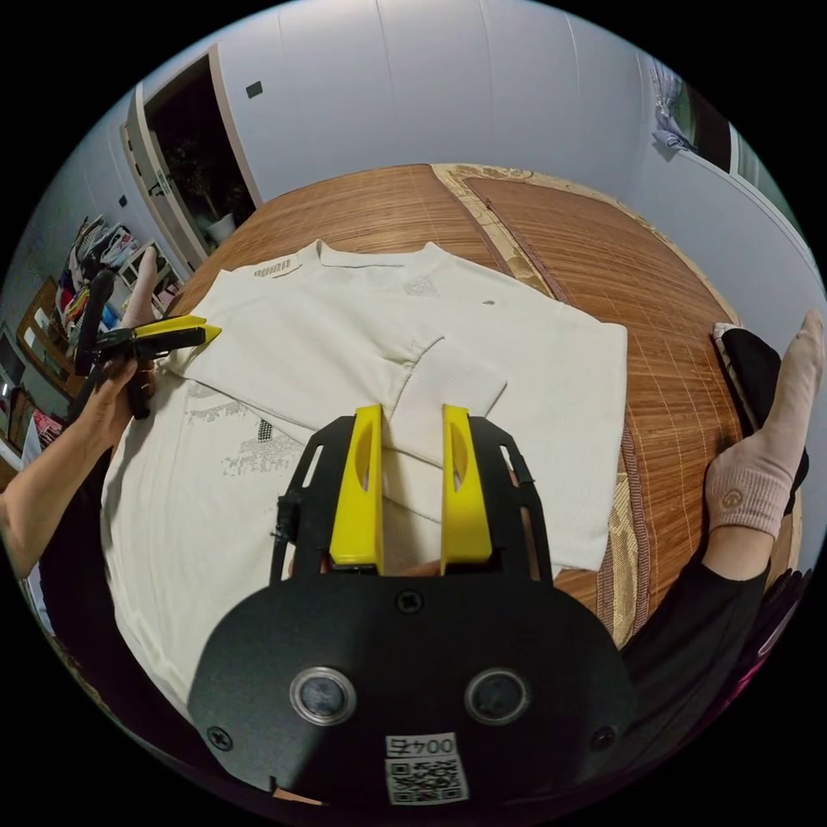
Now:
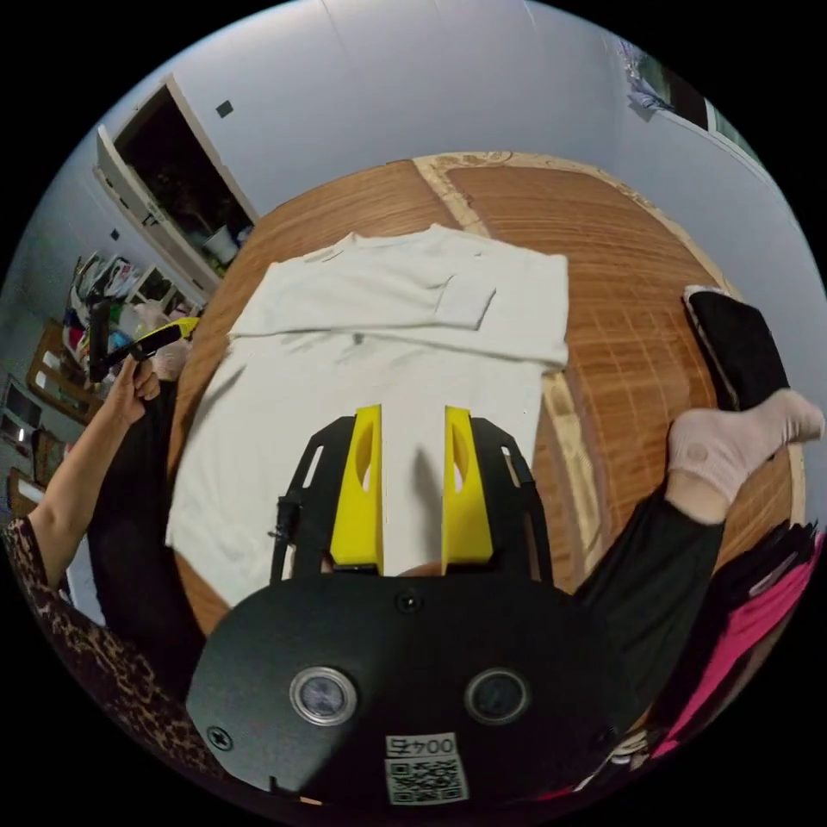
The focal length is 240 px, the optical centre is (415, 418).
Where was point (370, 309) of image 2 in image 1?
[355, 296]
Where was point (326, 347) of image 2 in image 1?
[288, 338]
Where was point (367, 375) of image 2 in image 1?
[334, 380]
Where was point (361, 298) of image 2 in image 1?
[346, 283]
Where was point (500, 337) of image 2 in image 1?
[530, 349]
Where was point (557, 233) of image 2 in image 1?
[586, 248]
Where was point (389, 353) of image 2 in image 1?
[371, 354]
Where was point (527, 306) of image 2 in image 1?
[563, 316]
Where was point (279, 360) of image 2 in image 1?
[231, 349]
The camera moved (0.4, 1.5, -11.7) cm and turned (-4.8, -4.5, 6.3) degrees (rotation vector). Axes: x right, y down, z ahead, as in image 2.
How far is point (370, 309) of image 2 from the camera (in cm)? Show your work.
Match in image 1: (355, 296)
Lens distortion: too large to triangulate
Estimated depth ≈ 40.4 cm
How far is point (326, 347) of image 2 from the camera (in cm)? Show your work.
Match in image 1: (288, 338)
Lens distortion: too large to triangulate
Estimated depth ≈ 39.8 cm
